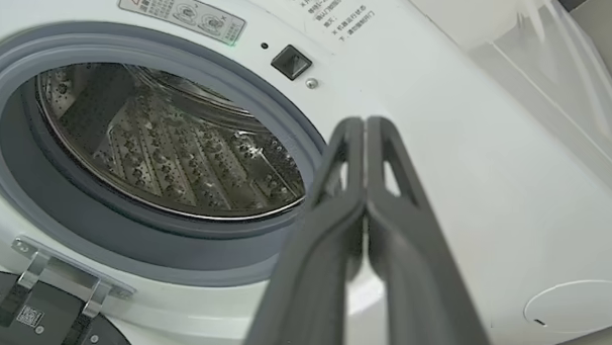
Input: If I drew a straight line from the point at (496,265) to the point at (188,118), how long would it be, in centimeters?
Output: about 59.0 centimeters
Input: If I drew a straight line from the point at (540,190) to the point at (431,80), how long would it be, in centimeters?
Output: about 14.5 centimeters
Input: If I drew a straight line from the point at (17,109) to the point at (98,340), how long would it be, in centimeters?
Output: about 27.5 centimeters
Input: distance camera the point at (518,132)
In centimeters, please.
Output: about 34.9 centimeters
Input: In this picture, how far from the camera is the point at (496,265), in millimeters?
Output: about 471 millimeters
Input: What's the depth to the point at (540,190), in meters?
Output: about 0.390 meters
